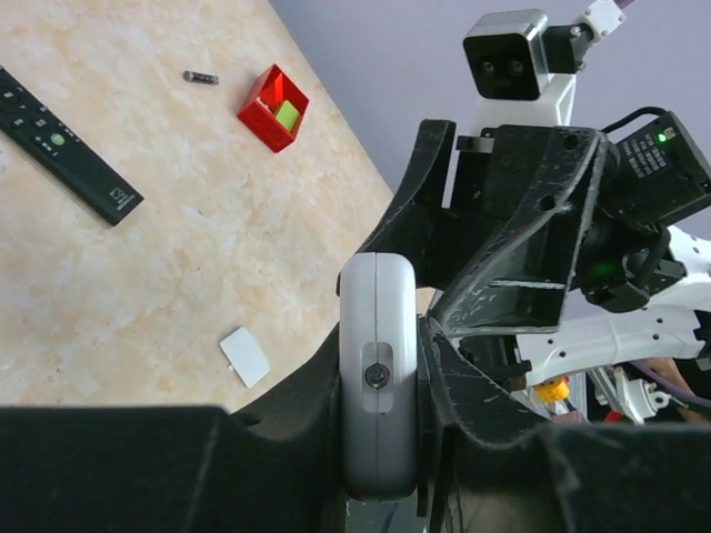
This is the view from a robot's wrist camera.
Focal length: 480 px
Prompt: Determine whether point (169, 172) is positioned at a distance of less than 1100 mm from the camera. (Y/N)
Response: Y

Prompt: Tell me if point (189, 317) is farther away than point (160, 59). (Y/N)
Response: N

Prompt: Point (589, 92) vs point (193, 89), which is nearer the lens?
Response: point (193, 89)

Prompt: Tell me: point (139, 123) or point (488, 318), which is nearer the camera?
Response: point (488, 318)

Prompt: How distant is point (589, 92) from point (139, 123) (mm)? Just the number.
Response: 593

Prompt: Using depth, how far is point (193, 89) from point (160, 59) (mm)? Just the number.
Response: 41

